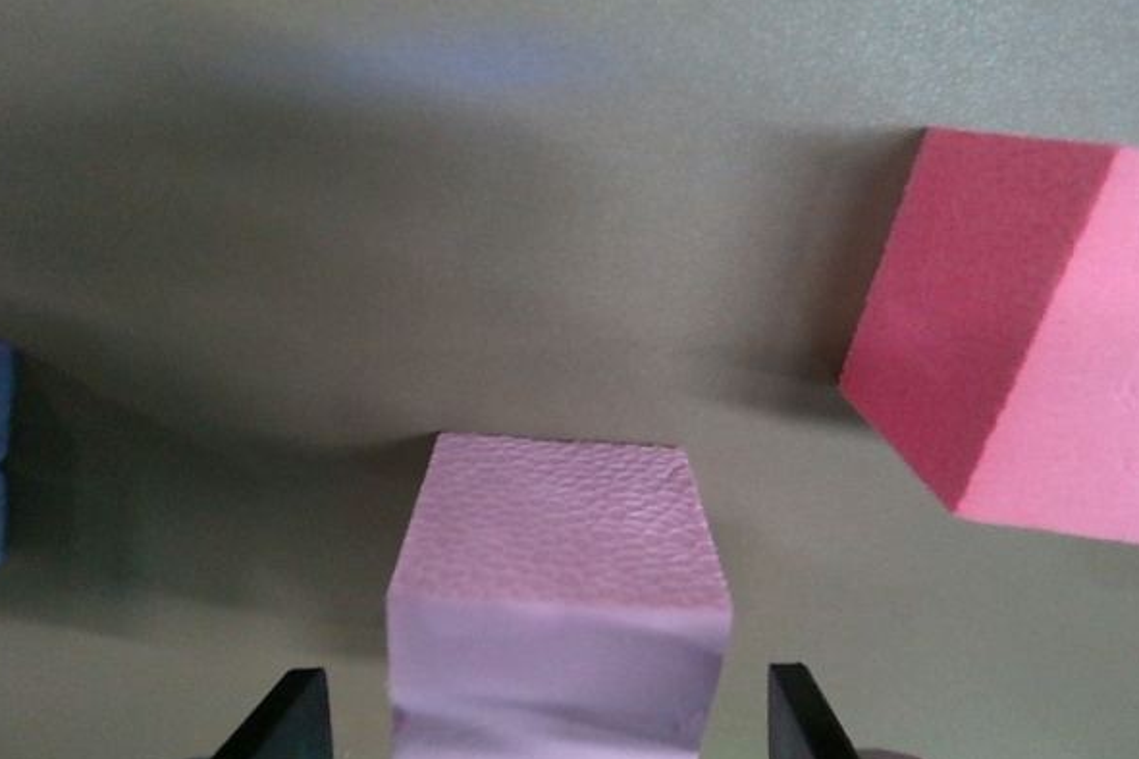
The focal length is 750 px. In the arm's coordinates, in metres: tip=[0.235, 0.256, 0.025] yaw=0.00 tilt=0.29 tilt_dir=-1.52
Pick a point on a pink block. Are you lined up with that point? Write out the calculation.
Pink block: at (554, 709)
Going straight down, the gripper lands at: (551, 675)
Gap right in the image: about 0.002 m
Gap up in the image: about 0.022 m (as if seen from straight overhead; perspective puts the point's pixel below the landing spot)
Image right, in the arm's axes = (cos(yaw), sin(yaw)) = (cos(0.00), sin(0.00)) = (1.000, 0.000)
Image up, in the arm's axes = (-sin(yaw), cos(yaw)) = (0.000, 1.000)
Move = gap right * image right + gap up * image up = 0.002 * (1.000, 0.000) + 0.022 * (0.000, 1.000) = (0.002, 0.022) m
Target = tip + move = (0.235, 0.256) + (0.002, 0.022) = (0.237, 0.278) m
Distance to move = sqrt(0.002^2 + 0.022^2) = 0.022 m
Lined up (within 0.02 m)? 0.022 >= 0.02, so no
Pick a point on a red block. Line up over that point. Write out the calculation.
Red block: at (1041, 384)
Going straight down, the gripper lands at: (551, 675)
Gap right in the image: about 0.075 m
Gap up in the image: about 0.079 m
Image right, in the arm's axes = (cos(yaw), sin(yaw)) = (cos(0.00), sin(0.00)) = (1.000, 0.000)
Image up, in the arm's axes = (-sin(yaw), cos(yaw)) = (0.000, 1.000)
Move = gap right * image right + gap up * image up = 0.075 * (1.000, 0.000) + 0.079 * (0.000, 1.000) = (0.075, 0.079) m
Target = tip + move = (0.235, 0.256) + (0.075, 0.079) = (0.310, 0.335) m
Distance to move = sqrt(0.075^2 + 0.079^2) = 0.109 m
Lined up before the move (within 0.02 m)? 0.109 >= 0.02, so no
